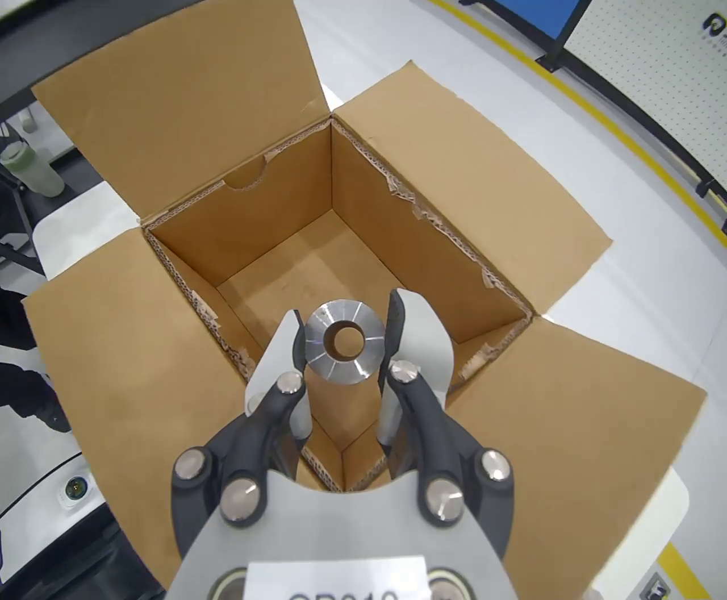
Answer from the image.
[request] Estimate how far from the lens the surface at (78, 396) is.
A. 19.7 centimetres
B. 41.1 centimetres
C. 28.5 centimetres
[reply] A
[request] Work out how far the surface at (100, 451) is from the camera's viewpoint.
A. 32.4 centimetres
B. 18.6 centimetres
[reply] B
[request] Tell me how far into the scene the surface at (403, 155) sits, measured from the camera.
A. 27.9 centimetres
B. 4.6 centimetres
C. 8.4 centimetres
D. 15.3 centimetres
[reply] A
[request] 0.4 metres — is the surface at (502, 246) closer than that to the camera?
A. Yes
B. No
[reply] A
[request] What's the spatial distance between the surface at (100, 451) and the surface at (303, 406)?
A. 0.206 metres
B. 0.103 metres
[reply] A
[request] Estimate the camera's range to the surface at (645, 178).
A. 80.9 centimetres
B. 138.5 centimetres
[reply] B
